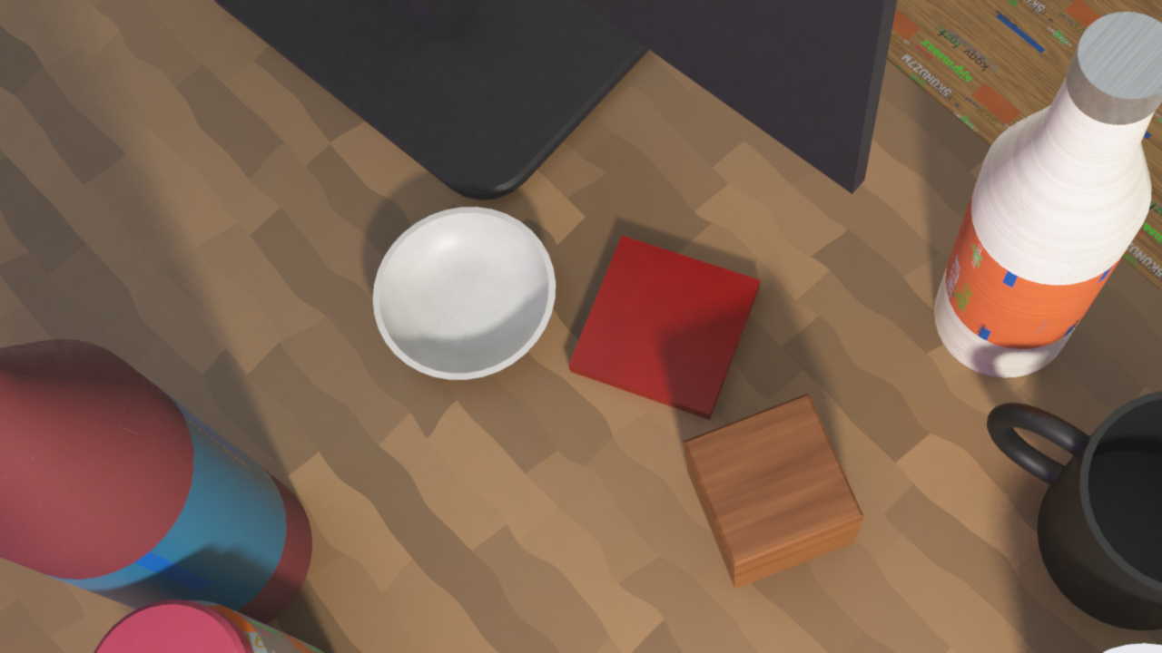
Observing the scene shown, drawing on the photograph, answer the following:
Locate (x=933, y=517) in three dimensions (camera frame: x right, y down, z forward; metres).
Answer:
(0.153, 0.083, 0.629)

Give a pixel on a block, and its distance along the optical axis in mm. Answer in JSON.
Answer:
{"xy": [773, 490], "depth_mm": 584}

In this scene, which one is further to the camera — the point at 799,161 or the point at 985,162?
the point at 799,161

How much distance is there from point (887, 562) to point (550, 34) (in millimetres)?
301

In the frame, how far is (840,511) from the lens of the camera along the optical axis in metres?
0.578

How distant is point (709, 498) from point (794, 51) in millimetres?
182

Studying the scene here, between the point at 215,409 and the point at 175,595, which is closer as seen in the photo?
the point at 175,595

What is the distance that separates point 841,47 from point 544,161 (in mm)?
236

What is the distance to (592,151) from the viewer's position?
2.312 ft

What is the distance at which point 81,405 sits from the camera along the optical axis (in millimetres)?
455

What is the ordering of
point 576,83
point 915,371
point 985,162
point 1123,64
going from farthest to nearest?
point 576,83
point 915,371
point 985,162
point 1123,64

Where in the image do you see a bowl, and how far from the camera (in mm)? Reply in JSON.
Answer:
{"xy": [464, 293], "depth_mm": 682}

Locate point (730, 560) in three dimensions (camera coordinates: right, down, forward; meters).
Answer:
(0.060, 0.094, 0.583)

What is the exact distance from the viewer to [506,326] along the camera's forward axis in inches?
26.56

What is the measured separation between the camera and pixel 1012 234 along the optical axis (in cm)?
51.9

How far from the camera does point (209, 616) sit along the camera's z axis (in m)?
0.506

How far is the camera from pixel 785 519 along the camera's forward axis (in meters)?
0.579

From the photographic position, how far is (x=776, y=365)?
659 mm

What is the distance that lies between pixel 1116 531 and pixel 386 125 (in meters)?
0.383
